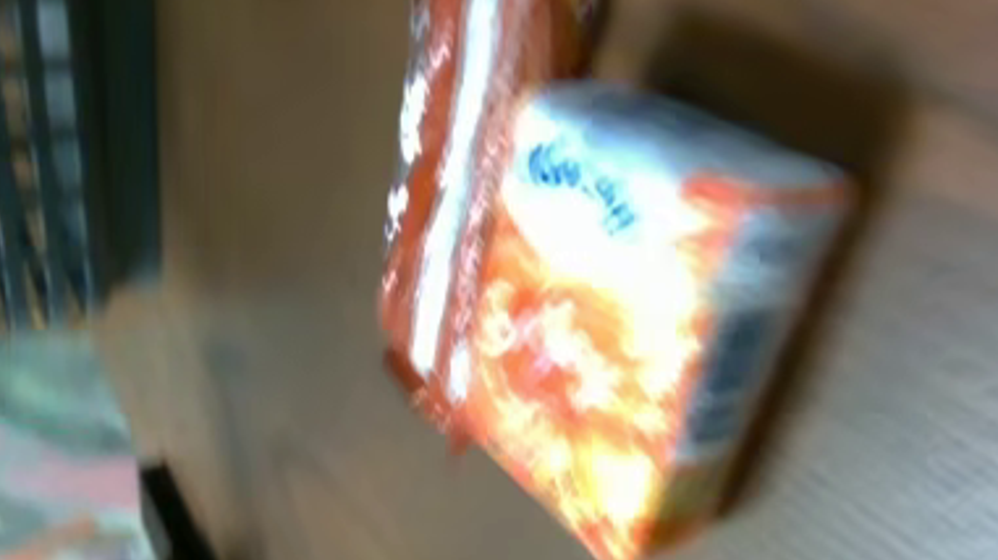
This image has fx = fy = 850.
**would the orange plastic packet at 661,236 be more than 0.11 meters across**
no

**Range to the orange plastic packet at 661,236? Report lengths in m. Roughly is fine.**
about 0.12 meters

